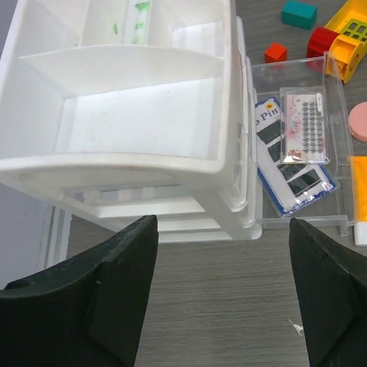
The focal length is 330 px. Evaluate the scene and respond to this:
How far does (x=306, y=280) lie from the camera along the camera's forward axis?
111mm

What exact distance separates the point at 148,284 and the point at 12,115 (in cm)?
19.3

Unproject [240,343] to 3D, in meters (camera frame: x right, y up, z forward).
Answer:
(0.068, -0.189, 0.384)

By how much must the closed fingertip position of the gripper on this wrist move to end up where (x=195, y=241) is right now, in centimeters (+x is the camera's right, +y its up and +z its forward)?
(-0.1, -5.9, 29.5)

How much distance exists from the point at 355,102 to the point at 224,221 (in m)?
0.272

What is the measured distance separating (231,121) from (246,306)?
0.832ft

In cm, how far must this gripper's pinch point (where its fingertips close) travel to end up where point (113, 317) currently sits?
6.8

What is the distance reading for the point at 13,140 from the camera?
26.0cm

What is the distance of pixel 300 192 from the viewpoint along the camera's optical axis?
40.9cm

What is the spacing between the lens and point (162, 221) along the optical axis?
1.212ft

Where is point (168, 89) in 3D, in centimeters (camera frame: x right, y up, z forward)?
(-1.2, 7.9, 28.4)

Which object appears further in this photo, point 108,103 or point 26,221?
point 26,221

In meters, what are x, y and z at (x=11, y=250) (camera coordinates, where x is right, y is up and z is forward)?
(-0.252, -0.099, 0.523)

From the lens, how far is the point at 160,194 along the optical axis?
0.300 meters

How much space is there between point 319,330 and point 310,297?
0.012m

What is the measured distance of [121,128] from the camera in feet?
0.936

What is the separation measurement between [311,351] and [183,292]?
1.100ft

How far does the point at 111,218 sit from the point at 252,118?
0.658 feet

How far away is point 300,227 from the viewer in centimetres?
12.2

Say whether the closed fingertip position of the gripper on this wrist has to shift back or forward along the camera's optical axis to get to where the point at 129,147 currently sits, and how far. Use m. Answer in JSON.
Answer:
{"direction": "forward", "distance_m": 0.128}

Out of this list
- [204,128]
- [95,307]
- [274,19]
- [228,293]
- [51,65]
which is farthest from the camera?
[274,19]

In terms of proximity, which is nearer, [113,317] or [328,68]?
[113,317]

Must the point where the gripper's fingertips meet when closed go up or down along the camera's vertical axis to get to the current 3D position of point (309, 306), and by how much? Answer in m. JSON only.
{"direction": "down", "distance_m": 0.023}

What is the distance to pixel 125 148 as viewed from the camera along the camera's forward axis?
277 mm

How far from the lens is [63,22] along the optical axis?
313 mm

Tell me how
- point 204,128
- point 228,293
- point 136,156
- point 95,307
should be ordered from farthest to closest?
1. point 228,293
2. point 204,128
3. point 136,156
4. point 95,307

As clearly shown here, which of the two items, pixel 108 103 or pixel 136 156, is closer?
pixel 136 156
